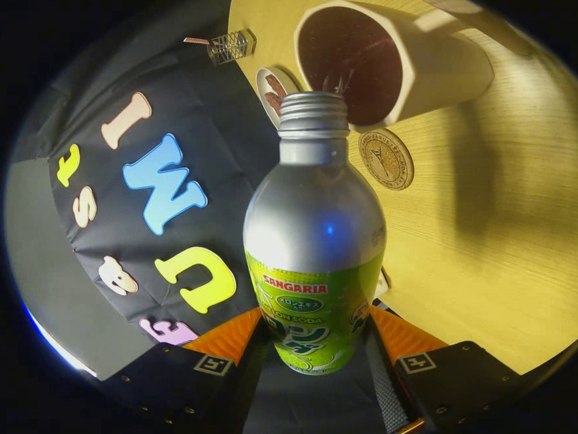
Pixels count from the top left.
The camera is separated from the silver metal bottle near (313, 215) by 2.9 inches.
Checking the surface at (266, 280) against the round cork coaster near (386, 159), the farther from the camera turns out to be the round cork coaster near (386, 159).
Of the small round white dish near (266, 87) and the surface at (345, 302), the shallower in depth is the surface at (345, 302).
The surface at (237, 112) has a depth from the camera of 24.9 inches.
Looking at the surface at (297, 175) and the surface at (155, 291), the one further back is the surface at (155, 291).
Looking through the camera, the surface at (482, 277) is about 7.6 inches away.
